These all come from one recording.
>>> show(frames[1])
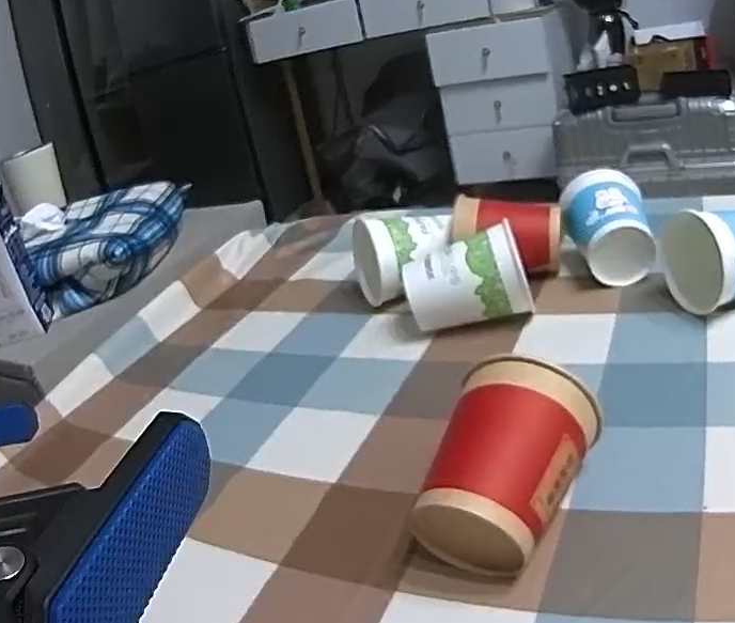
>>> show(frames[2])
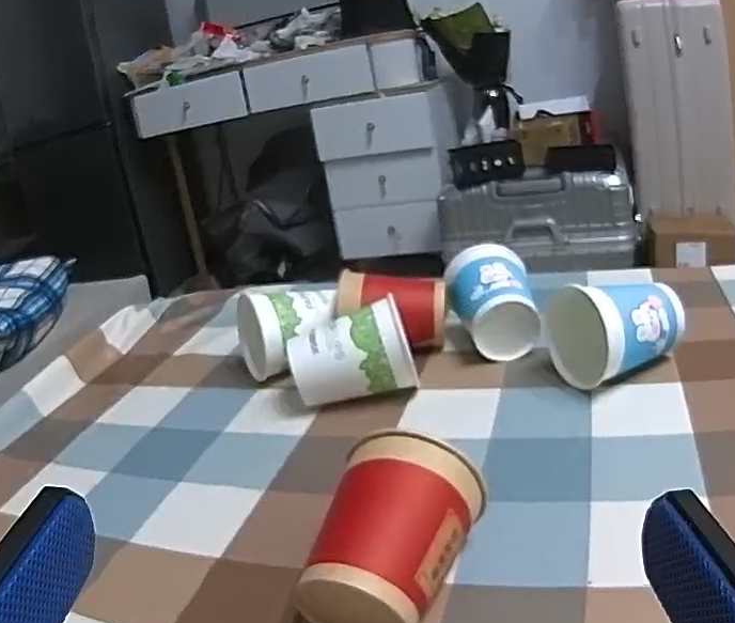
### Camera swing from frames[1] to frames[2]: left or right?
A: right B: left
A

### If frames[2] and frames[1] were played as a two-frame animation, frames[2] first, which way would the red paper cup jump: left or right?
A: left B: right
B

